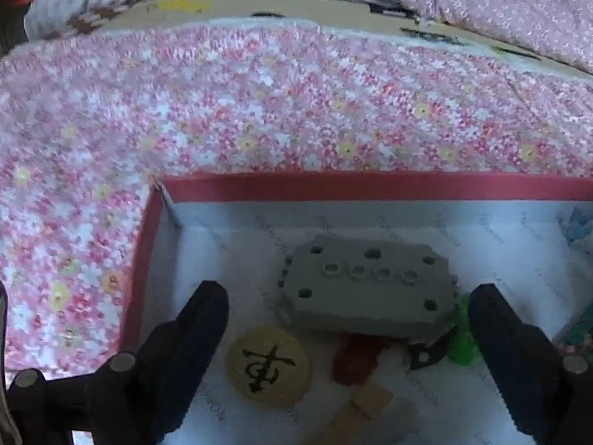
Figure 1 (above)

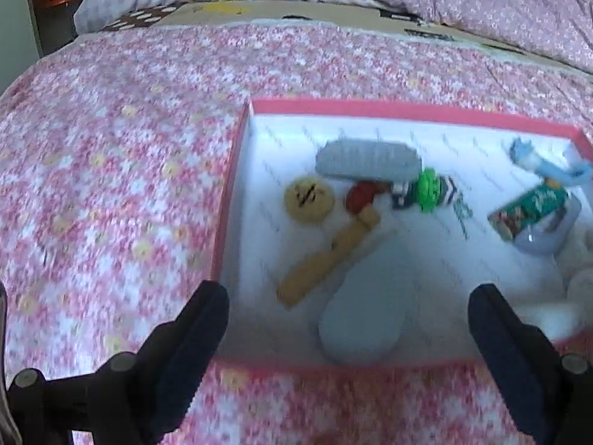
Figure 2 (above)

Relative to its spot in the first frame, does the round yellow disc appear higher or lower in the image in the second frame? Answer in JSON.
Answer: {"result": "higher"}
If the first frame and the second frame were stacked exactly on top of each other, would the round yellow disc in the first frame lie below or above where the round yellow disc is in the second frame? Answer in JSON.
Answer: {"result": "below"}
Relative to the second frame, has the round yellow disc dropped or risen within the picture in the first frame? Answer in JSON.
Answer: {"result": "dropped"}
